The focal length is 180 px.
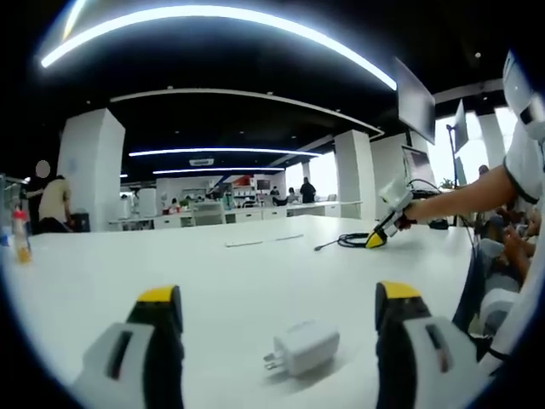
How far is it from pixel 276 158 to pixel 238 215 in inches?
162.57

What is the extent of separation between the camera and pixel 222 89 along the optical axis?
2.392 meters

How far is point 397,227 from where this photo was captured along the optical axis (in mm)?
383

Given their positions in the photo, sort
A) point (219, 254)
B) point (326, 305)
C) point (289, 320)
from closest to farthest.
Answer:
point (289, 320) < point (326, 305) < point (219, 254)

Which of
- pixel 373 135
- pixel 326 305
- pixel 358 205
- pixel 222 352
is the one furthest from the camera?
pixel 373 135

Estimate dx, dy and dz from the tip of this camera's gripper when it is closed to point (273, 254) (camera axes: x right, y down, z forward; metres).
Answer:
(-0.004, 0.083, 0.342)

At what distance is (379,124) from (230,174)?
508.0 centimetres

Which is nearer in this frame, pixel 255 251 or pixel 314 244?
pixel 255 251

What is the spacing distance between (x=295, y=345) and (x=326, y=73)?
3190 millimetres

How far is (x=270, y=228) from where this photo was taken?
0.894m

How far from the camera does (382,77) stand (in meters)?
1.747

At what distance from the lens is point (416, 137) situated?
351.2 cm

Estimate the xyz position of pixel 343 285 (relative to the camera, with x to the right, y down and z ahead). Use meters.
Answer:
(0.110, 0.132, 0.258)

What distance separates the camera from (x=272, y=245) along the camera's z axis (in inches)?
22.00

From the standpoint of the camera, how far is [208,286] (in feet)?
0.904

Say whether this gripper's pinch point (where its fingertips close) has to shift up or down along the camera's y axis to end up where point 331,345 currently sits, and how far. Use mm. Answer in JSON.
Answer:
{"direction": "down", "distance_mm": 58}

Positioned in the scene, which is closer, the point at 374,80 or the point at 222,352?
the point at 222,352

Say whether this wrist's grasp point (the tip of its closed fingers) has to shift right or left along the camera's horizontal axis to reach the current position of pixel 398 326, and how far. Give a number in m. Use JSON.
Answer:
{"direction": "right", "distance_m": 0.056}

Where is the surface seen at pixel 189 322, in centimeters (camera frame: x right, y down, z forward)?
(-10.8, 14.7, 16.7)

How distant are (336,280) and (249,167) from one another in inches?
246.48

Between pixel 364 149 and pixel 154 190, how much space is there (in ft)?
15.762

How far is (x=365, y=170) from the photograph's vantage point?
13.892 ft

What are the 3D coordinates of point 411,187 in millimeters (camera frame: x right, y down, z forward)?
(674, -81, 705)

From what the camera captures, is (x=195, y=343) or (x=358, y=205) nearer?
(x=195, y=343)

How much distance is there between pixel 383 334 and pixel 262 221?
1190mm

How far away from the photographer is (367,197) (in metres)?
4.239

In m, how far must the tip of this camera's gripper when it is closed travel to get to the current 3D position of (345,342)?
0.113
